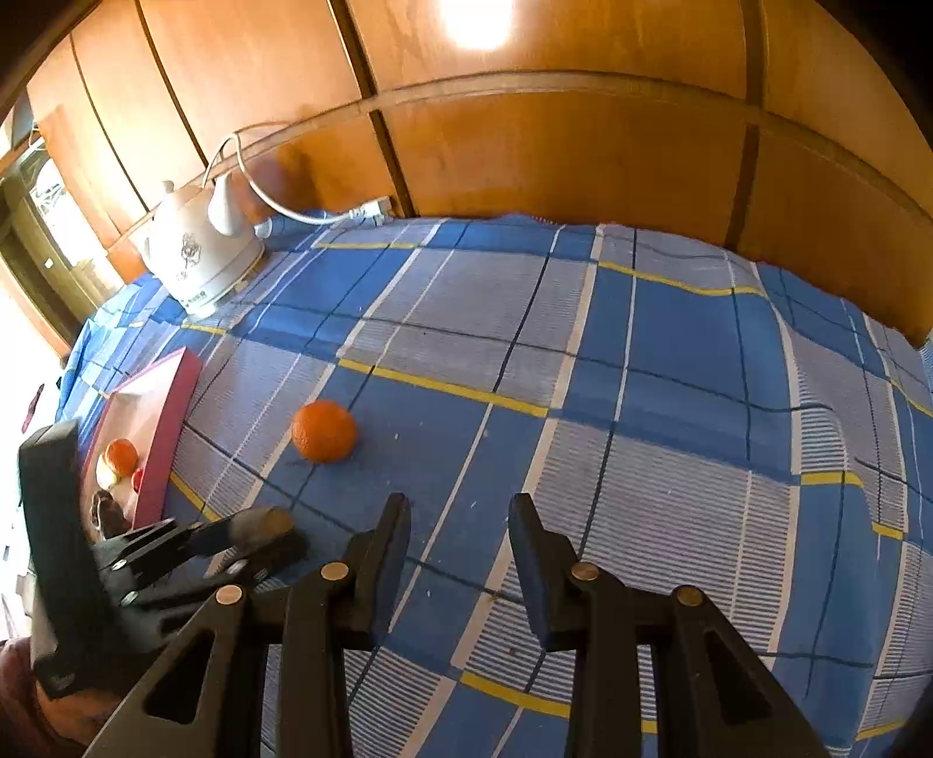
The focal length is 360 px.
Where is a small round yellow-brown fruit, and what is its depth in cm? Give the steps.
Pixel: (322, 427)
Edge pixels: (324, 400), (324, 463)
Size in pixels = 463 − 400 = 63 px
Actual size ≈ 3.9 cm
Depth = focal length × actual size / size in pixels = 360 × 3.9 / 63 = 22.3 cm
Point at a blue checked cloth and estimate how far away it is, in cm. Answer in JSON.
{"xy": [707, 419], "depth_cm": 18.5}
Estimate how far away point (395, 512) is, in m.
0.10
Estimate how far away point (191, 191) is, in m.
0.30
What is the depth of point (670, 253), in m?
0.27
